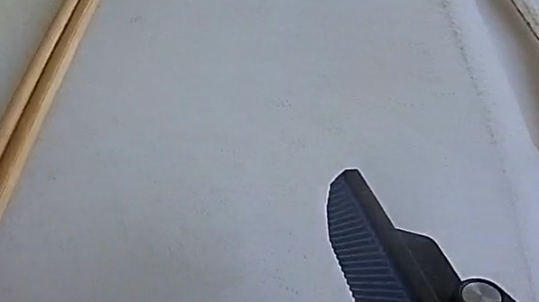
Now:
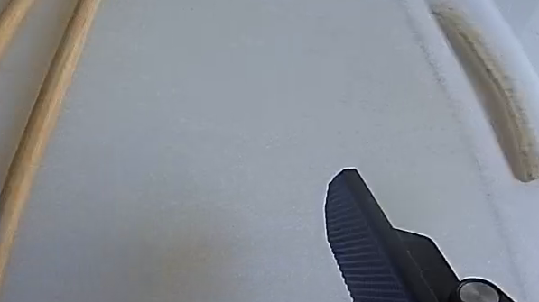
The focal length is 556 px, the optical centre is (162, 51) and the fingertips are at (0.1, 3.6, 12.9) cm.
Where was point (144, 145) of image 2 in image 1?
[163, 150]
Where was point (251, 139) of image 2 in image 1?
[264, 134]
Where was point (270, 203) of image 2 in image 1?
[276, 198]
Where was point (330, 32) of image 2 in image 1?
[350, 11]
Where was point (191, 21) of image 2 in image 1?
[211, 21]
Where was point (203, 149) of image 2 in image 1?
[218, 148]
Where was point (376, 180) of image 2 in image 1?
[380, 173]
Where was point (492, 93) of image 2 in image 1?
[533, 48]
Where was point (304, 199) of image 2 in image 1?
[310, 192]
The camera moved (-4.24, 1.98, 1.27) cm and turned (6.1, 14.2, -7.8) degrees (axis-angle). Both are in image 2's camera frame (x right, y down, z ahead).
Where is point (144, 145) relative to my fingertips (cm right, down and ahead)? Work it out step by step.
Match in image 1: (163, 150)
Lens distortion: small
With the camera's turn undone = (163, 150) rotated by (-6.1, -14.2, 7.8) degrees = (2, 207)
Disparity in x = 2 - 144 = -142 px
Pixels from centre = 2 - 162 = -160 px
Depth = (focal length · move right - pixels from centre · move ahead) / disparity = (556 · (-4.24) - (-160) · 1.27) / (-142) = (-2357.44 - (-203.2)) / (-142) = -2154.24 / (-142) = 15.2 cm
Right of the camera = (x - centre x) · depth / focal length = (144 - 162) · 15.2 / 556 = -0.5 cm
Down from the camera = (y - centre y) · depth / focal length = (145 - 51) · 15.2 / 556 = 2.6 cm
From the fingertips = (right, down, depth) - fingertips = (-0.5, 2.6, 15.2) - (0.1, 3.6, 12.9) = (-0.6, -1.0, 2.3) cm
Between the fingers? no
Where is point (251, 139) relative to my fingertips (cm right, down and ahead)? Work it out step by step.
Match in image 1: (264, 134)
Lens distortion: small
With the camera's turn undone = (264, 134) rotated by (-6.1, -14.2, 7.8) degrees = (110, 198)
Disparity in x = 110 - 251 = -141 px
Pixels from centre = 110 - 162 = -52 px
Depth = (focal length · move right - pixels from centre · move ahead) / disparity = (556 · (-4.24) - (-52) · 1.27) / (-141) = (-2357.44 - (-66.04)) / (-141) = -2291.4 / (-141) = 16.3 cm
Right of the camera = (x - centre x) · depth / focal length = (251 - 162) · 16.3 / 556 = 2.6 cm
Down from the camera = (y - centre y) · depth / focal length = (139 - 51) · 16.3 / 556 = 2.6 cm
From the fingertips = (right, down, depth) - fingertips = (2.6, 2.6, 16.3) - (0.1, 3.6, 12.9) = (2.5, -1.0, 3.4) cm
Between the fingers? no
